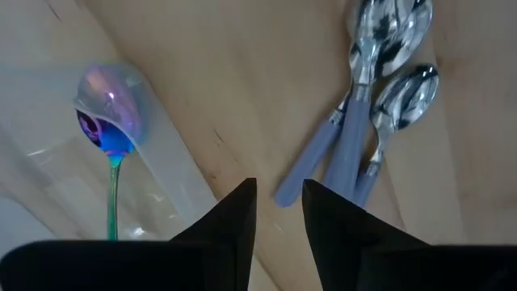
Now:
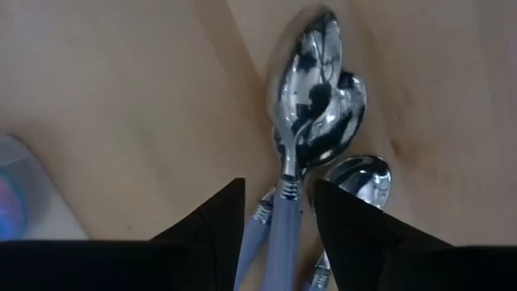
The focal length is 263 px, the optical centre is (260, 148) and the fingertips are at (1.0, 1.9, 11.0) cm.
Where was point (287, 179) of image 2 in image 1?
[362, 85]
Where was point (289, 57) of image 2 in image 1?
out of view
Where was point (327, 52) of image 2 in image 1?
out of view
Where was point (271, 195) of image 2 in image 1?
[345, 101]
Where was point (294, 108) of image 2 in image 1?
[371, 30]
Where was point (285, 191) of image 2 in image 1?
[359, 94]
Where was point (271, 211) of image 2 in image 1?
[344, 113]
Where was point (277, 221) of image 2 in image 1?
[349, 121]
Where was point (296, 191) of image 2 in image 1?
[367, 95]
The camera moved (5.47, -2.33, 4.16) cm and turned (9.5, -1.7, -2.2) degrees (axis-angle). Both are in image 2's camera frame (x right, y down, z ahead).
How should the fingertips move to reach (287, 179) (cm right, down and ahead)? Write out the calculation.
In image 1: (362, 85)
Lens distortion: small
With the camera's turn undone = (362, 85) rotated by (-9.5, 1.7, 2.2) degrees = (370, 133)
Parallax in x = 370 - 287 = 83 px
Pixels from centre = 370 - 260 = 110 px
Depth = (focal length * move right - pixels from centre * move ahead) / parallax = (263 * 5.47 - 110 * 4.16) / 83 = (1438.61 - 457.6) / 83 = 981.01 / 83 = 11.8 cm
Right of the camera = (x - centre x) * depth / focal length = (287 - 260) * 11.8 / 263 = 1.2 cm
Down from the camera = (y - centre y) * depth / focal length = (179 - 148) * 11.8 / 263 = 1.4 cm
From the fingertips = (right, down, depth) - fingertips = (1.2, 1.4, 11.8) - (1.0, 1.9, 11.0) = (0.2, -0.5, 0.8) cm
Between the fingers? maybe
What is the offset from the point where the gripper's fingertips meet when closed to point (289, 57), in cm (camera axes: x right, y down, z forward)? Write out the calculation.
In image 1: out of view, so can't triangulate
Depth by eye ~ 10.4 cm
Right of the camera = (x - centre x) * depth / focal length = (289 - 260) * 10.4 / 263 = 1.1 cm
Down from the camera = (y - centre y) * depth / focal length = (57 - 148) * 10.4 / 263 = -3.6 cm
From the fingertips = (right, down, depth) - fingertips = (1.1, -3.6, 10.4) - (1.0, 1.9, 11.0) = (0.1, -5.5, -0.6) cm
Between the fingers? no
